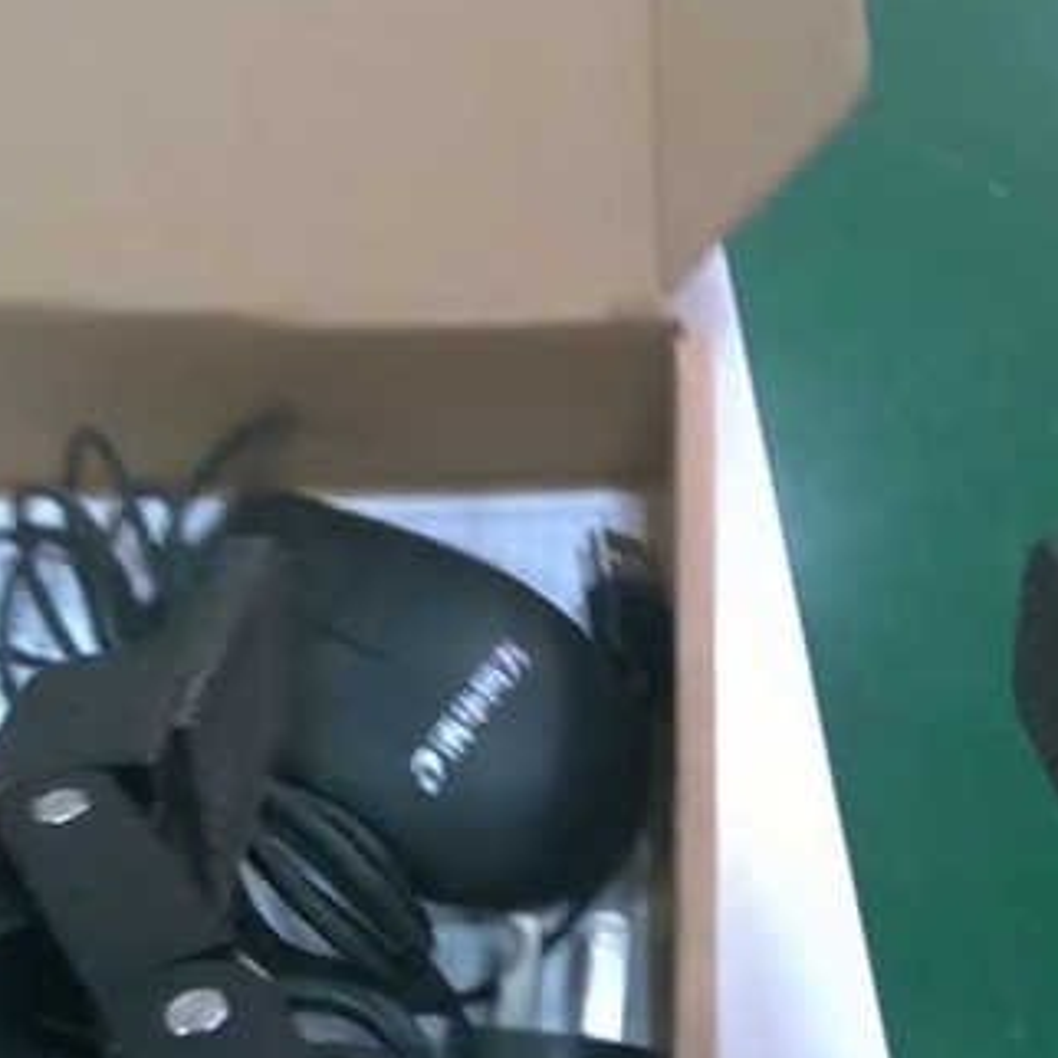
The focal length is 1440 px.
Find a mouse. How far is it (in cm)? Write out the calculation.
Pixel: (468, 717)
Endpoints: (328, 798), (517, 578)
Size in pixels = √((517 - 328)² + (798 - 578)²) = 290 px
Real size ≈ 5.0 cm
Depth = focal length · real size / size in pixels = 1440 · 5.0 / 290 = 24.8 cm
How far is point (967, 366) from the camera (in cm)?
109.4
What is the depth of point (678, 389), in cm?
25.9
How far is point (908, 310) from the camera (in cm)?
111.8
